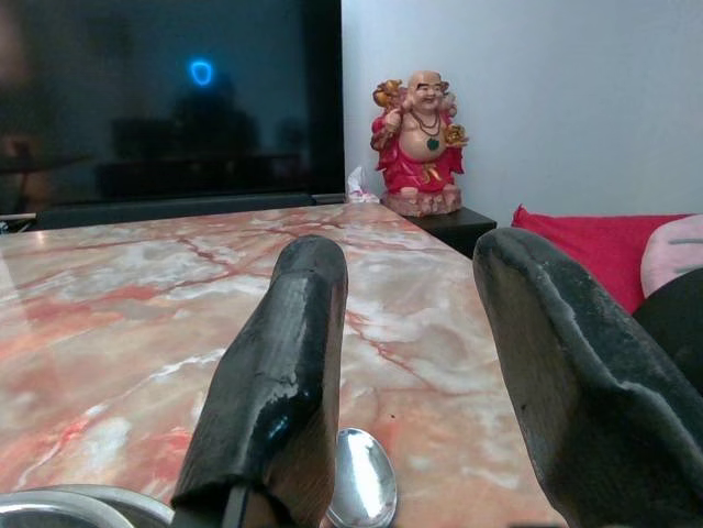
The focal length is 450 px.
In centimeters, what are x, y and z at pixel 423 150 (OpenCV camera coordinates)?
(24.1, -35.2, 144.3)

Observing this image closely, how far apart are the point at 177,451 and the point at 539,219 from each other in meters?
0.88

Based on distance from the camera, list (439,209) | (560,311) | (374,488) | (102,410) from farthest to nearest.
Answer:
(439,209) > (102,410) > (374,488) > (560,311)

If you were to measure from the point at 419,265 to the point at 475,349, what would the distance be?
206 mm

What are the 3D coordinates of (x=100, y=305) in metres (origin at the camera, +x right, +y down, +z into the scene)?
(-0.274, 0.052, 0.481)

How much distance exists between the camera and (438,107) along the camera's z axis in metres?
1.45

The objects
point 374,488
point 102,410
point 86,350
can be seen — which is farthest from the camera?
point 86,350

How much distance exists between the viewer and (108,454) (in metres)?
0.27

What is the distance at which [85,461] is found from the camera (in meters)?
0.27

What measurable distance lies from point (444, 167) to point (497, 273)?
58.69 inches

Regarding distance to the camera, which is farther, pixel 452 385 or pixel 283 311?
pixel 452 385

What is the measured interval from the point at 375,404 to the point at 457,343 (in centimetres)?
11.0

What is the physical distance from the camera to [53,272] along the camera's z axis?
58.3 cm

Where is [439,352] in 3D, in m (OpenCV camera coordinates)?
(0.076, 0.081, 0.373)

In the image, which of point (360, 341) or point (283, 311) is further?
point (360, 341)

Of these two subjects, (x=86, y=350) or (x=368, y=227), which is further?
(x=368, y=227)

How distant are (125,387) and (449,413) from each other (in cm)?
24.4

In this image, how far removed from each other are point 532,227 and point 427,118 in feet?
2.12

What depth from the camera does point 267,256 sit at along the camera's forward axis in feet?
2.01

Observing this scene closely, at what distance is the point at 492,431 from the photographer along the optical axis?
0.28 m

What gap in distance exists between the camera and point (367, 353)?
37.3cm

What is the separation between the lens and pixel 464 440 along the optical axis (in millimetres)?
277

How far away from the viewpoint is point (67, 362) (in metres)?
0.38
